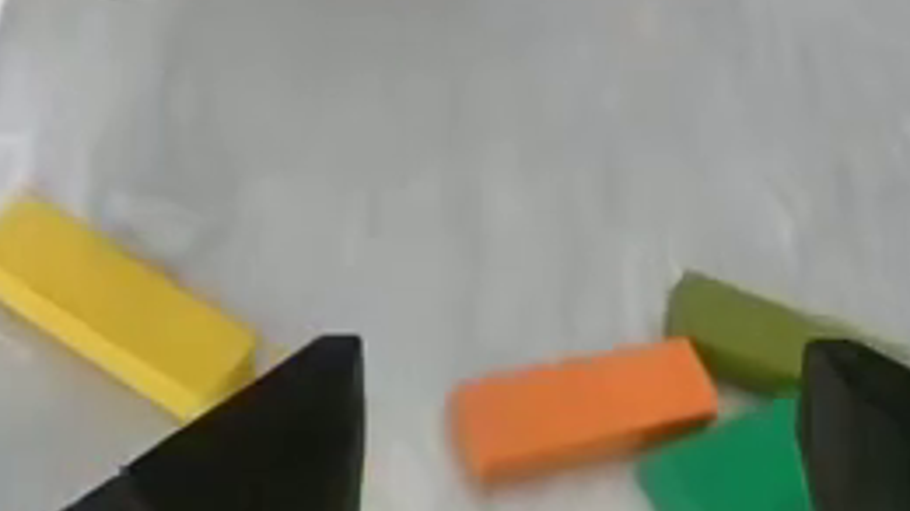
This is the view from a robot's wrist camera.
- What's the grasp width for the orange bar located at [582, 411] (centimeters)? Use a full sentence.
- The orange bar located at [582, 411] has a width of 2.6 cm.
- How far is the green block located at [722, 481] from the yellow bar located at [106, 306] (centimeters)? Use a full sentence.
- The Euclidean distance from the green block located at [722, 481] to the yellow bar located at [106, 306] measures 16.5 cm.
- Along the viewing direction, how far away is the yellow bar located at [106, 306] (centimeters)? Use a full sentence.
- The depth of the yellow bar located at [106, 306] is 28.3 cm.
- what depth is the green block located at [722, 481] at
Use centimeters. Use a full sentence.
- Seen from the camera, the green block located at [722, 481] lies at a depth of 29.8 cm.
